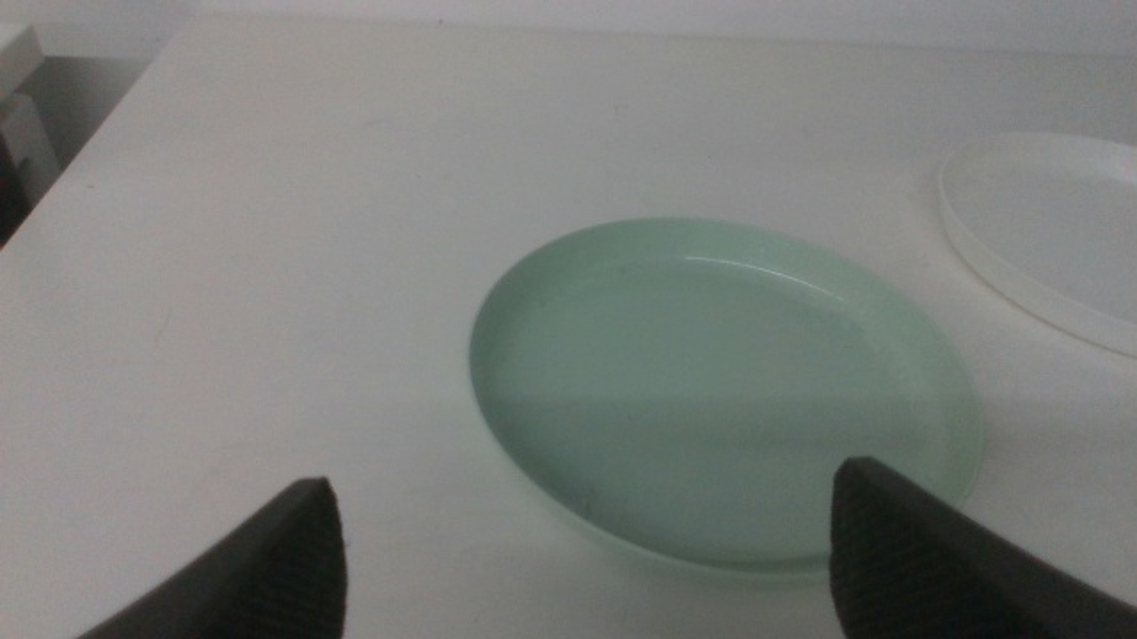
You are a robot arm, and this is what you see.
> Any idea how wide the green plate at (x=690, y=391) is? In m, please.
0.18 meters.
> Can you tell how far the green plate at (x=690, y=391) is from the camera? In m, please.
0.30 meters.
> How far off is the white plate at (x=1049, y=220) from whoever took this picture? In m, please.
0.42 meters.
